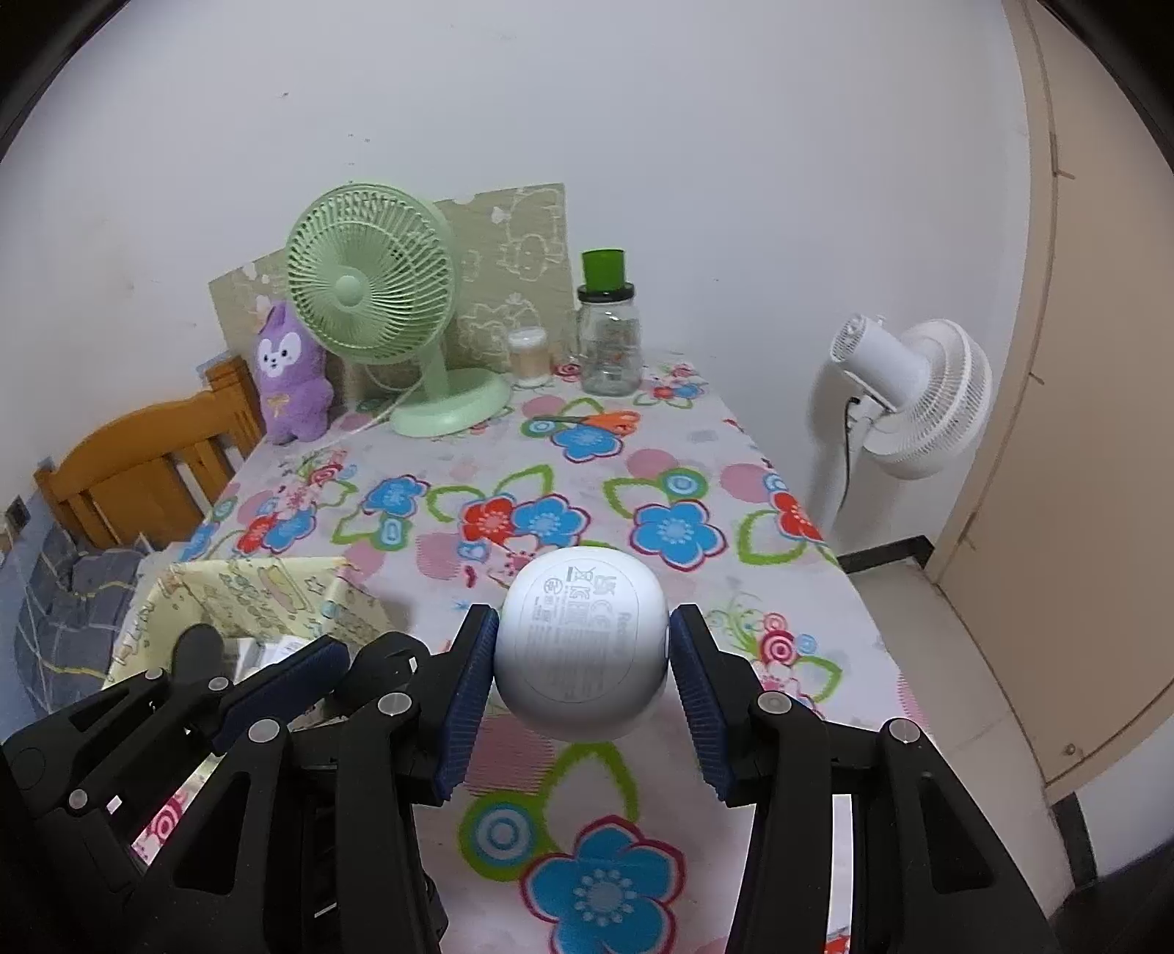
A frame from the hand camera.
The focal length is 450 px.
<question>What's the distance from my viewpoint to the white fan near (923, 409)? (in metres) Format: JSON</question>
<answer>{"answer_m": 0.532}</answer>
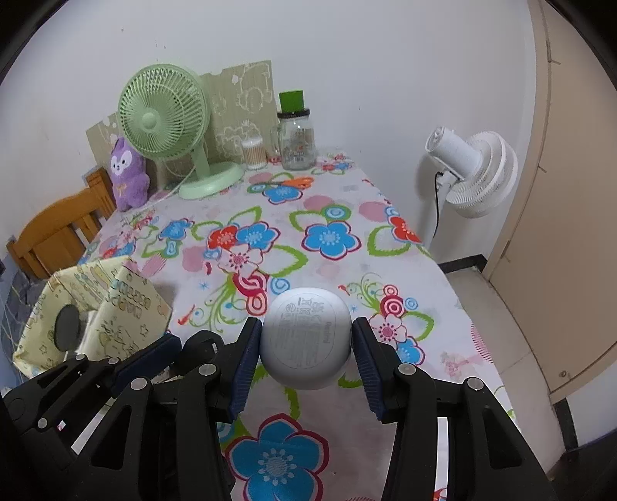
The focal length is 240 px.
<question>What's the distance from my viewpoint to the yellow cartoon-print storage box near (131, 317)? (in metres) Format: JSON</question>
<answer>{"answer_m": 0.183}</answer>
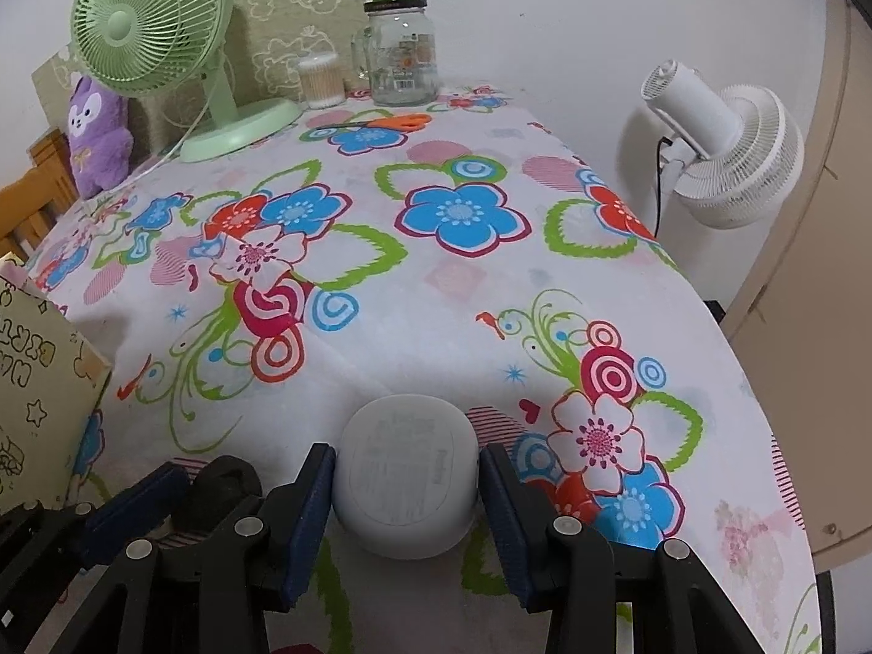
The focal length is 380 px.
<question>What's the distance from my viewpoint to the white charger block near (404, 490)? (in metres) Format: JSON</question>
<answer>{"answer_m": 0.103}</answer>
